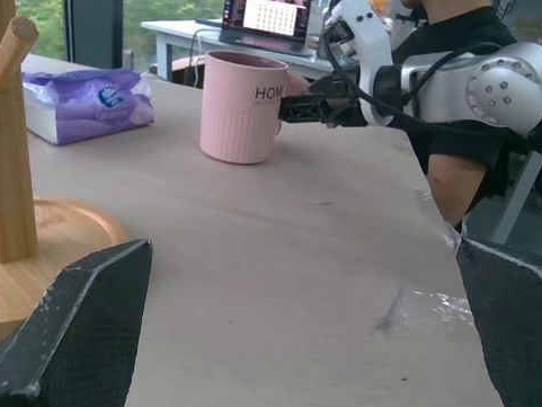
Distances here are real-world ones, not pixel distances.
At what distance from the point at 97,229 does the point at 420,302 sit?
22.9 centimetres

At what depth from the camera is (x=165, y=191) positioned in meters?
0.405

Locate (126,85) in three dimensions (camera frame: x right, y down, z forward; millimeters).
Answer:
(-156, -128, 485)

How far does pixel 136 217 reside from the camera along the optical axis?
0.353 m

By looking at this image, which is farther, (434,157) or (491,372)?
(434,157)

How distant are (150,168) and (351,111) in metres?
0.215

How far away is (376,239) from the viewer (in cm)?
38.4

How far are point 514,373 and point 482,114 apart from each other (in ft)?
1.100

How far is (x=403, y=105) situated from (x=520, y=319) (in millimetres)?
365

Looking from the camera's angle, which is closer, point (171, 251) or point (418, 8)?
point (171, 251)

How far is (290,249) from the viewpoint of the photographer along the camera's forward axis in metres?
0.347

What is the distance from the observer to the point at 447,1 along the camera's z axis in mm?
823

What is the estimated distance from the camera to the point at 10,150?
0.229m

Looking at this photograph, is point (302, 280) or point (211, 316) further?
point (302, 280)

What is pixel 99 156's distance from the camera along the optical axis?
0.456m

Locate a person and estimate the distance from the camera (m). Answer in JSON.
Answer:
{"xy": [459, 32], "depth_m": 0.806}

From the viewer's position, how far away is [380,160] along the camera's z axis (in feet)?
1.879

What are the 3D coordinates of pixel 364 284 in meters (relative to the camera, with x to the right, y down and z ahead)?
(0.068, 0.059, 0.320)
